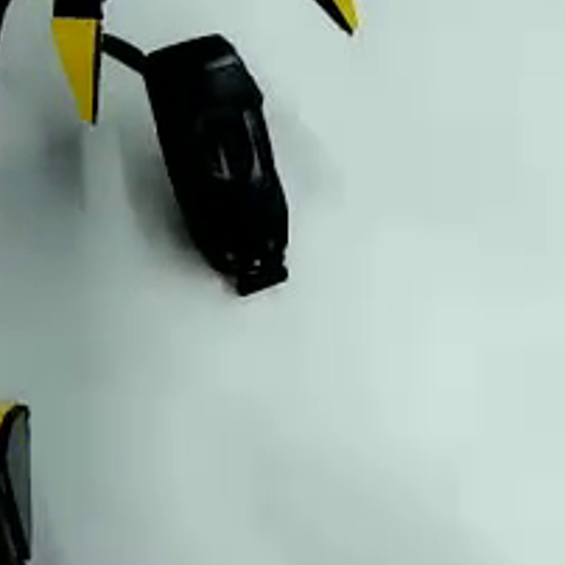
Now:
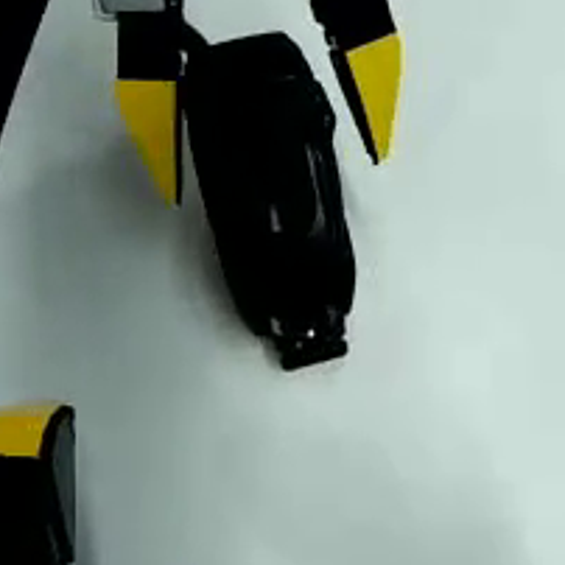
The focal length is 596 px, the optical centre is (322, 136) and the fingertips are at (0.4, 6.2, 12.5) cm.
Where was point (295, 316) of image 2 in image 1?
[245, 251]
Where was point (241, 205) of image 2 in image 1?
[194, 157]
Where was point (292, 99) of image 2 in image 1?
[229, 78]
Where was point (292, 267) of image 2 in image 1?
[239, 210]
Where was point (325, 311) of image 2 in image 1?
[266, 244]
